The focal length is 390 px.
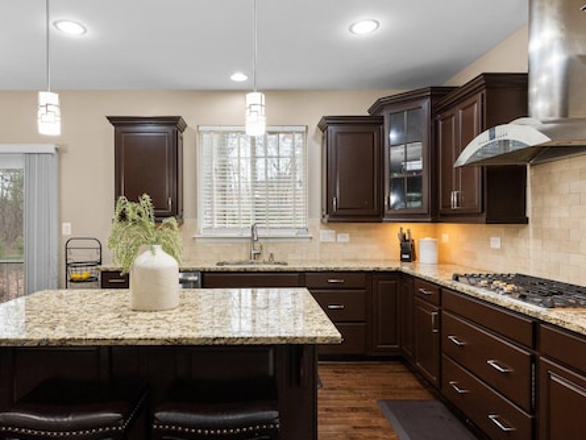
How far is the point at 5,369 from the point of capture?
4.91 ft

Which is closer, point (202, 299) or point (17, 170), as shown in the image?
point (202, 299)

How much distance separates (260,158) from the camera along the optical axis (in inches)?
165

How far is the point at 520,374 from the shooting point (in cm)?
200

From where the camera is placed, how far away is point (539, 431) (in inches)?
74.5

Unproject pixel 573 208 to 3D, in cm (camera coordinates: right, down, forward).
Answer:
(170, -7, 255)

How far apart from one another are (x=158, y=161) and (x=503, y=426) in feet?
11.0

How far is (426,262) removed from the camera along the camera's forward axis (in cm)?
389

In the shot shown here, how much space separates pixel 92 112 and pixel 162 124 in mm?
965

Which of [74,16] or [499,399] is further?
[74,16]

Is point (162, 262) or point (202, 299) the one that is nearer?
point (162, 262)

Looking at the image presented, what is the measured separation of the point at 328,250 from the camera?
4257mm

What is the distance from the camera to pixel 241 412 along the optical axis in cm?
129

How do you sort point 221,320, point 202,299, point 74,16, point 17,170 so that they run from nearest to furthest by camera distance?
point 221,320, point 202,299, point 74,16, point 17,170

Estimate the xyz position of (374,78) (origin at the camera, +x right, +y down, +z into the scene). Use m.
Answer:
(0.79, -1.41, 3.98)

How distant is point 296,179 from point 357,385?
213 centimetres

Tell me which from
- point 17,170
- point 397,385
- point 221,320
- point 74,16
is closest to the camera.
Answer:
point 221,320

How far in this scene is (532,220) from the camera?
2.92 metres

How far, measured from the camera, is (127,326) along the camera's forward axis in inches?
56.0

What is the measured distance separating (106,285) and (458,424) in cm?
309

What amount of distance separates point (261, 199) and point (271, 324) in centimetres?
279

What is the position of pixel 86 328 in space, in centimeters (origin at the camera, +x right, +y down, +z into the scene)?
(-78, 41, 137)

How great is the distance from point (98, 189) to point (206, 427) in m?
3.48
